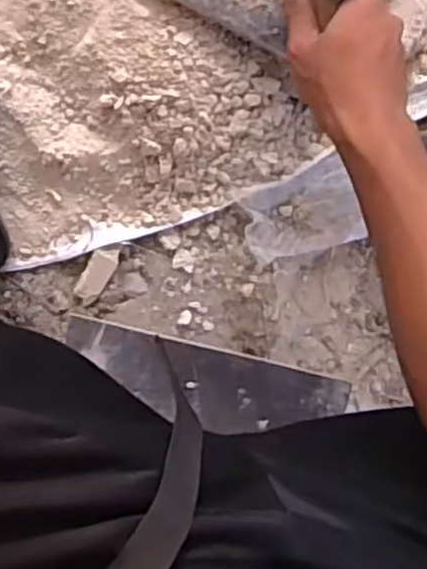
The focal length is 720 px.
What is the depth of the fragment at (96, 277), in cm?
71.1
